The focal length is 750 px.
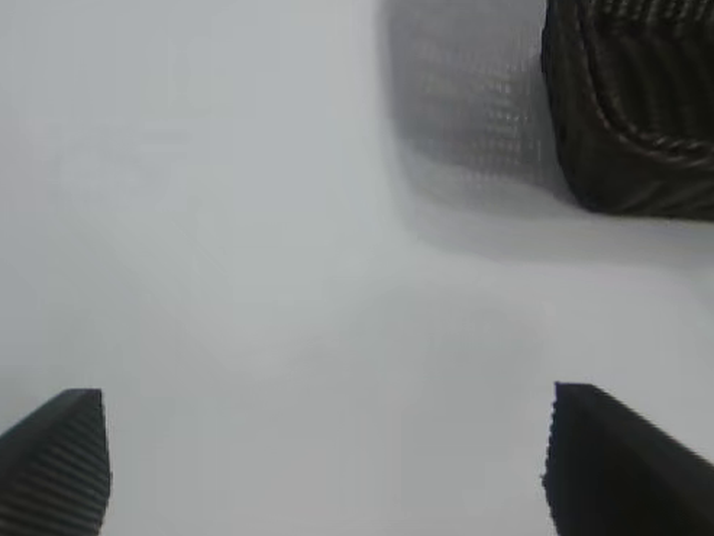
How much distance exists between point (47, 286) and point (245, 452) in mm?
117

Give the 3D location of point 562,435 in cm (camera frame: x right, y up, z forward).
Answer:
(3.2, -2.6, 12.0)

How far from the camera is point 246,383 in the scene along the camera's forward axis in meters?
0.310

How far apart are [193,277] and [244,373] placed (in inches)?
2.05

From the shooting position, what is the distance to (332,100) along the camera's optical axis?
397mm

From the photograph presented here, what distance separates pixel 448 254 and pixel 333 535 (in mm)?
138

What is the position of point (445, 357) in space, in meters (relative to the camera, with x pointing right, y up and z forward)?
(0.038, -0.038, 0.324)

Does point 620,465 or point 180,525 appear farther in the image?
point 180,525

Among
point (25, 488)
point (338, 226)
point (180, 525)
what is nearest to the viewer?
point (25, 488)

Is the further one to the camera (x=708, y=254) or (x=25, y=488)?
(x=708, y=254)

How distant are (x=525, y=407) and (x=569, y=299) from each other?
2.35 inches

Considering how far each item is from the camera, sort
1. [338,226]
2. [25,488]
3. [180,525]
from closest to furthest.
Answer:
1. [25,488]
2. [180,525]
3. [338,226]

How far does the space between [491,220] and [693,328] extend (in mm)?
101

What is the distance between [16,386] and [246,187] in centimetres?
13.5

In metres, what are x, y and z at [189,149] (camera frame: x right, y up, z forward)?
(-0.084, 0.059, 0.371)

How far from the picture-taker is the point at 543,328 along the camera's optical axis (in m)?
0.336

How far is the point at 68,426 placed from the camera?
10.4 centimetres

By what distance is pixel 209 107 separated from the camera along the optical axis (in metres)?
0.387

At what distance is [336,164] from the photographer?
37.4 centimetres

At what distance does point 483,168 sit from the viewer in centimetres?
38.1

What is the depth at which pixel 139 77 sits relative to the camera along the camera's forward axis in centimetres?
39.4

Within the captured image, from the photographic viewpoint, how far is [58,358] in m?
0.309
